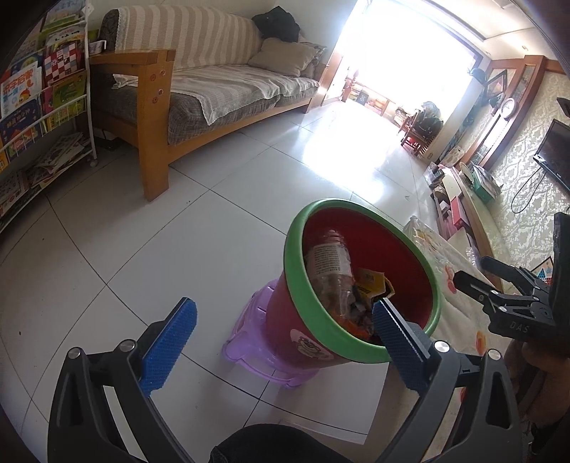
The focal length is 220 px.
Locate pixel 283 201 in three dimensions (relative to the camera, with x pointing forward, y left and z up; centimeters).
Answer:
(102.3, 1.1, 18.4)

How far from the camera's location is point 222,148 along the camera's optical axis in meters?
1.142

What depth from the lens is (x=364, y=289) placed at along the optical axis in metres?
0.331

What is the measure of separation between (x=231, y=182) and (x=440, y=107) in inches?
135.59

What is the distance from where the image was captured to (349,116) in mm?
2578

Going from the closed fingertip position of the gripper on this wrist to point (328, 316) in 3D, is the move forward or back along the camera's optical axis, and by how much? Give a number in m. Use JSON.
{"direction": "forward", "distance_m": 0.069}

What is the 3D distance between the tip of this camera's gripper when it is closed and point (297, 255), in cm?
10.3

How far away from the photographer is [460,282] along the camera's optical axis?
145mm

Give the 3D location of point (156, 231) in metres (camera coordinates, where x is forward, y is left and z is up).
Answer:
(0.706, 0.471, 0.031)

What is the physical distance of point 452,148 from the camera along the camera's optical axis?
2.281 m

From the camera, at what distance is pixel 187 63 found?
3.011 feet

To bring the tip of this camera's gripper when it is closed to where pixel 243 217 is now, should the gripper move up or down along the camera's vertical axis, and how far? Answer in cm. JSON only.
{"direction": "up", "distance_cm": 12.9}

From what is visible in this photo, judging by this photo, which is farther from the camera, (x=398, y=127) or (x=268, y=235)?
(x=398, y=127)

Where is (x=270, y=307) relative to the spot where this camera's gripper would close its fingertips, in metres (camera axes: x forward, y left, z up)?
(0.241, 0.026, -0.084)

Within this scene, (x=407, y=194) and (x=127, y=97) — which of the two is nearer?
(x=127, y=97)

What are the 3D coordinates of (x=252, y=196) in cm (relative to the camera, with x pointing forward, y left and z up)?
(97.4, 14.8, 19.8)

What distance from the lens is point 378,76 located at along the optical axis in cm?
321.4

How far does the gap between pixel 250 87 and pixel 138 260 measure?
93.0 cm

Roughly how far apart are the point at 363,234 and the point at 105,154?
4.309 feet

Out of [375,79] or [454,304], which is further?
[375,79]

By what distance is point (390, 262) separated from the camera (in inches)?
14.34

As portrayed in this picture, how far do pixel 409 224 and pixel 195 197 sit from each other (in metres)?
0.800

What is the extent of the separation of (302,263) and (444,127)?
3355mm

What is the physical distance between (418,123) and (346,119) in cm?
112.0

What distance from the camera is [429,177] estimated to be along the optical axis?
202.5 cm

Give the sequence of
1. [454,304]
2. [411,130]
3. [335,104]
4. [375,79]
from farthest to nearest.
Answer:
[375,79]
[335,104]
[411,130]
[454,304]

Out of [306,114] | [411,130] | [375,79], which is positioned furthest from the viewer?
[375,79]
